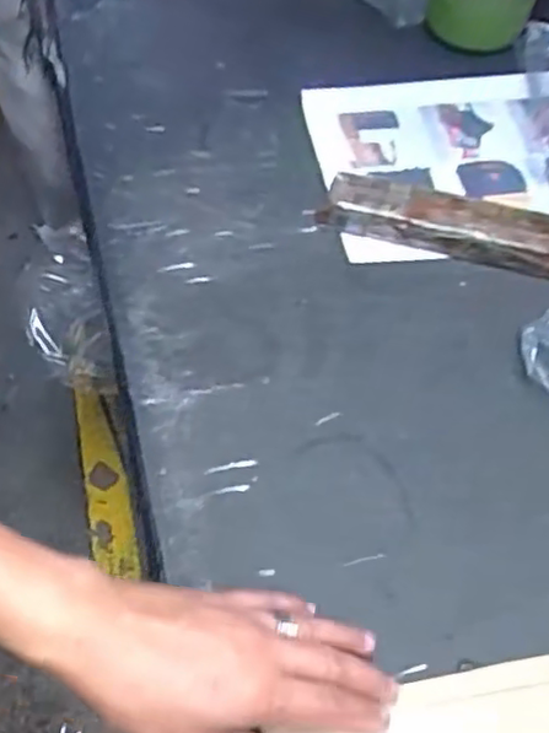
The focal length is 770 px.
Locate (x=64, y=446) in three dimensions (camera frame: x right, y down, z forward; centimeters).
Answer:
(-41.7, 15.8, 149.7)

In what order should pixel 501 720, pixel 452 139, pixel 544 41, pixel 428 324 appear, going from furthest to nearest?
1. pixel 544 41
2. pixel 452 139
3. pixel 428 324
4. pixel 501 720

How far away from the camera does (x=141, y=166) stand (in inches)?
26.96

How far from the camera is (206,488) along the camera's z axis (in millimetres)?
495

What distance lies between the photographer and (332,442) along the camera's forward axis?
532 mm

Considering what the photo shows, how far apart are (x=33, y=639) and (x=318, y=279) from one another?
0.377 metres

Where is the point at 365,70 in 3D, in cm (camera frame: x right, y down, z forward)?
(8.1, -26.9, 77.3)

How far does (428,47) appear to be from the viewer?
80.3 centimetres

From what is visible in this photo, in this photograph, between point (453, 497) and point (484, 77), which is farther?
point (484, 77)

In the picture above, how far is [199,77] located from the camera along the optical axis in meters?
0.764

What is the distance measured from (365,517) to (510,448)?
117 mm

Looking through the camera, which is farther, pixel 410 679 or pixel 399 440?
pixel 399 440

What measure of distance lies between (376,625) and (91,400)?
1.081 m

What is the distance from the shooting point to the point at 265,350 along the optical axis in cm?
57.0

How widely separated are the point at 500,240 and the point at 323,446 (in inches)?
9.07

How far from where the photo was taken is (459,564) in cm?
49.2

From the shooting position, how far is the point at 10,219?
1835 millimetres

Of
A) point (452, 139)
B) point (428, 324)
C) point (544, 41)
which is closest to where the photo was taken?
point (428, 324)

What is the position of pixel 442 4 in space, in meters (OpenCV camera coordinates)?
(0.160, -0.348, 0.834)

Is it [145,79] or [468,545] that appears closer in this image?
[468,545]

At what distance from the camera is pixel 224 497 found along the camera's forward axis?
494 mm

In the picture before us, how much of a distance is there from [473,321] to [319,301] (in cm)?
11.6

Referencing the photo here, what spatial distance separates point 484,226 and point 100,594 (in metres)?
0.435
